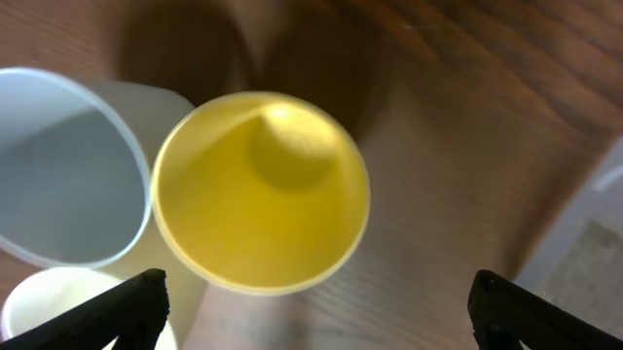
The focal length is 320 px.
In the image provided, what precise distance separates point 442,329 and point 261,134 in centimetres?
18.5

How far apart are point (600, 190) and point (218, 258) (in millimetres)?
218

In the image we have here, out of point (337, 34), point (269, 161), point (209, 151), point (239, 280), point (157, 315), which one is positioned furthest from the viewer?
point (269, 161)

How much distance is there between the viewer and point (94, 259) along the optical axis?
0.407ft

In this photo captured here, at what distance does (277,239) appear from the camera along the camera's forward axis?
15.0 cm

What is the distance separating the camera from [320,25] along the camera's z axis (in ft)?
0.56

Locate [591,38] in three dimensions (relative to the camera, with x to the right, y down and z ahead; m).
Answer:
(0.144, -0.072, 0.163)

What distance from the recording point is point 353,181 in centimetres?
12.4

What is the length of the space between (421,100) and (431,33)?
0.04 meters

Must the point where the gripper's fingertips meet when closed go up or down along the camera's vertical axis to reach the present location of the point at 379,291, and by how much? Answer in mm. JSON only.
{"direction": "down", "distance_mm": 46}

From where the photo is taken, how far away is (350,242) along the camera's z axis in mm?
116

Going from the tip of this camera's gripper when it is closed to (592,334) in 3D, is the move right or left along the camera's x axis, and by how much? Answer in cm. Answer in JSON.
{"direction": "right", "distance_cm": 5.4}

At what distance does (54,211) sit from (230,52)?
4.50 inches

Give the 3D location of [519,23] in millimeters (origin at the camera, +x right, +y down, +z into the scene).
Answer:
(107, -79, 163)

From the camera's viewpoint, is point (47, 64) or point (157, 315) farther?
point (47, 64)

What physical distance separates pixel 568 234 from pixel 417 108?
126 mm

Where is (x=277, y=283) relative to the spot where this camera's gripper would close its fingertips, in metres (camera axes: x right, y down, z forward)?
(-0.013, 0.008, 0.028)

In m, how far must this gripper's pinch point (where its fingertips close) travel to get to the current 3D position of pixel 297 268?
0.03

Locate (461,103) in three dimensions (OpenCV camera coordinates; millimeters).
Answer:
(83, -41, 177)

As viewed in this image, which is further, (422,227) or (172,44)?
(422,227)

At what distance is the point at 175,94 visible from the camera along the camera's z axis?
184 mm

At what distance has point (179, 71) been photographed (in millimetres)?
183

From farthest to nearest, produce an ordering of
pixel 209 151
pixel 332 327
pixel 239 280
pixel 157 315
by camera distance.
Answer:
pixel 332 327
pixel 209 151
pixel 239 280
pixel 157 315

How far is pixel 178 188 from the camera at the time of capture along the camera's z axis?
12.3 centimetres

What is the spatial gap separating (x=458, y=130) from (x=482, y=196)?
0.04 metres

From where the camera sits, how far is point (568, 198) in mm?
188

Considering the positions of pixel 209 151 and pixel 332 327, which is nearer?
pixel 209 151
